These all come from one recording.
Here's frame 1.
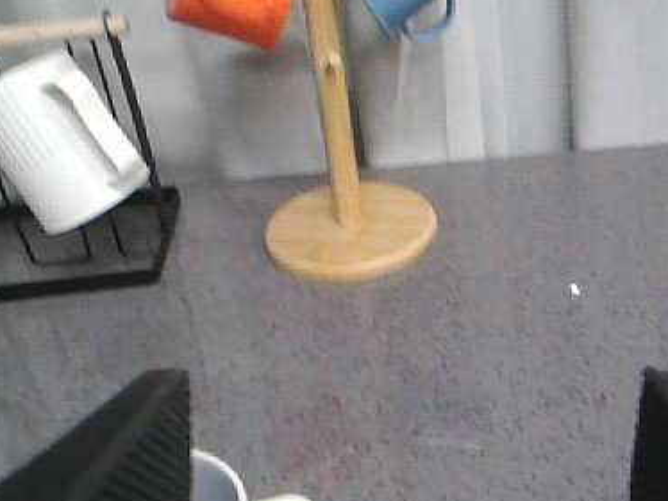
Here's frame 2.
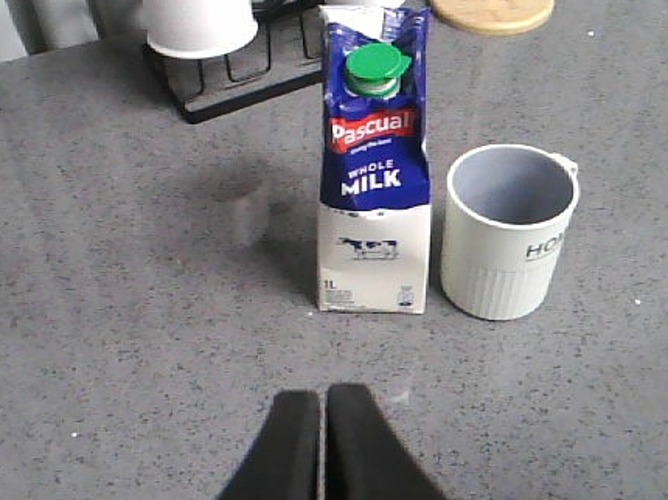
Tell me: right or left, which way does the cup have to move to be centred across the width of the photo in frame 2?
Left.
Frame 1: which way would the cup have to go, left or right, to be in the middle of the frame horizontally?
Right.
